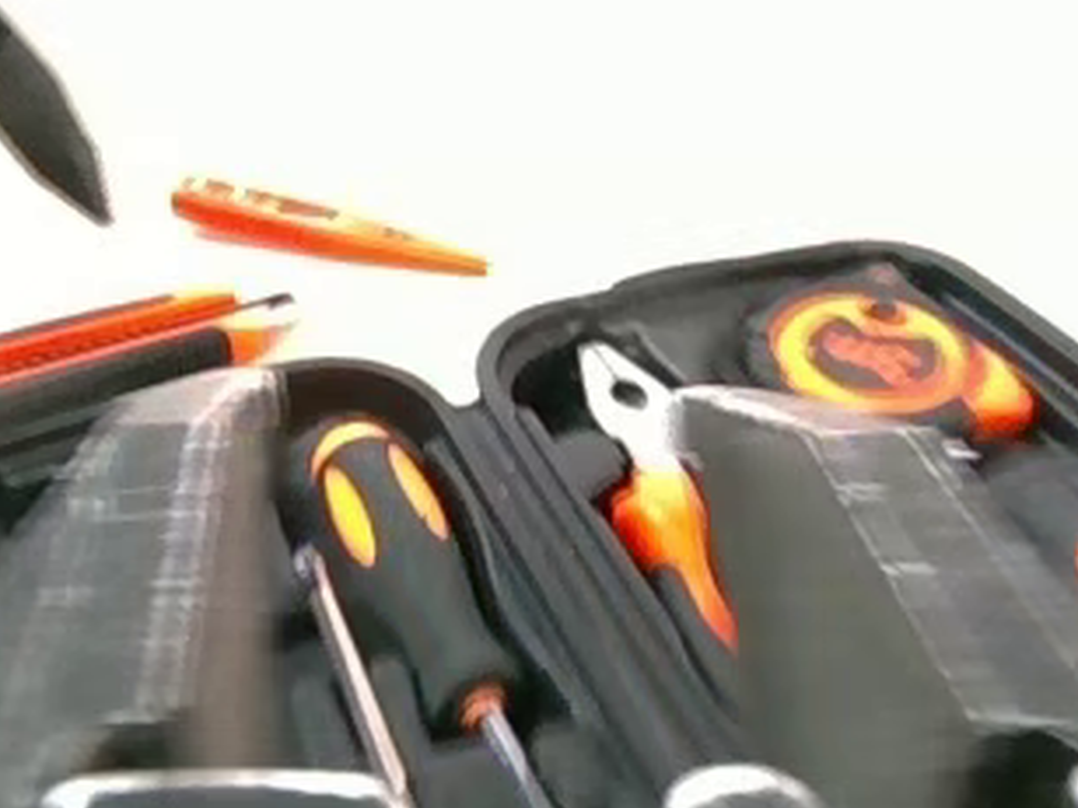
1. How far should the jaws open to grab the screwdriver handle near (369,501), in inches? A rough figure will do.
1 inch
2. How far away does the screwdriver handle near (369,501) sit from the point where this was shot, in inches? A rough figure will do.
12 inches
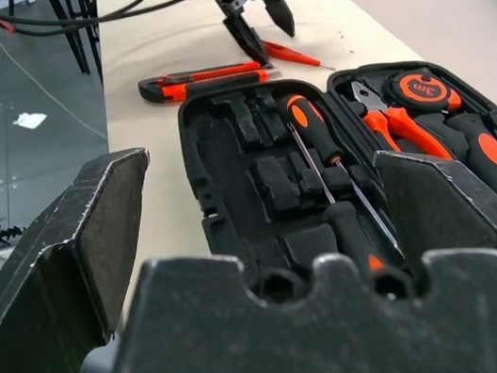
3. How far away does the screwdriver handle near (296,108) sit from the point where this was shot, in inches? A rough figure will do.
13 inches
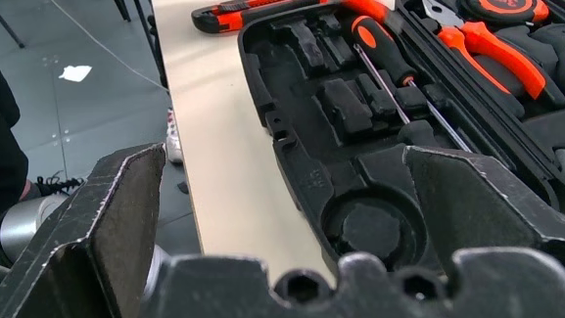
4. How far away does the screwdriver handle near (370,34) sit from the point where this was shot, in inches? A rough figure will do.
13 inches
